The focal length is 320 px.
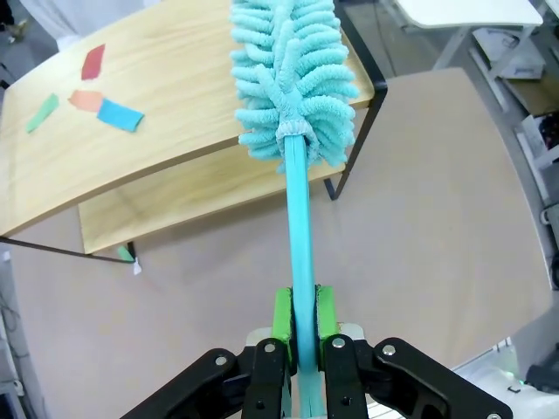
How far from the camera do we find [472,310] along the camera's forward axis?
518mm

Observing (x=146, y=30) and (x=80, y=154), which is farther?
(x=146, y=30)

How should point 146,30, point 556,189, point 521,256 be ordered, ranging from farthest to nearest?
point 556,189 → point 521,256 → point 146,30

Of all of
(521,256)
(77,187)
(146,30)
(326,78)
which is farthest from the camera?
(521,256)

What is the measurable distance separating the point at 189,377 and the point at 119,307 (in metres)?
0.561

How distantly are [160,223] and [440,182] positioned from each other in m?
0.509

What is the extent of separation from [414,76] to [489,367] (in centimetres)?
72.3

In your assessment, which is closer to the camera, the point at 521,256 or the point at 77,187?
the point at 77,187

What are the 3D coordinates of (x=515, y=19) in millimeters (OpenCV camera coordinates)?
(747, -628, 670)

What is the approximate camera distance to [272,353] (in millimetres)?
103

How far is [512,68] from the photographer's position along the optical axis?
145.7 cm

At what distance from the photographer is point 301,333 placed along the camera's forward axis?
0.129 meters

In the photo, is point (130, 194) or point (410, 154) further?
point (410, 154)

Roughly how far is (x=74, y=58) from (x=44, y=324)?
1.970 ft

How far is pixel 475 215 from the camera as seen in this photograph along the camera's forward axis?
0.554m

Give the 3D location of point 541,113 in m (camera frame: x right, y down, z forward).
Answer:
(1.633, -0.645, 1.443)

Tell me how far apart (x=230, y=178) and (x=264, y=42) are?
282 mm

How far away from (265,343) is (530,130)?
6.768 ft

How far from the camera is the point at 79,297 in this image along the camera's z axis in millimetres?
558

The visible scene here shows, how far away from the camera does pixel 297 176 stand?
0.139m

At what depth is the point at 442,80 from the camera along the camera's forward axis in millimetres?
614

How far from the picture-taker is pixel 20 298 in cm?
56.1

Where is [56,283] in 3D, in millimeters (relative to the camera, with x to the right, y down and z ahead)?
(-503, 151, 565)
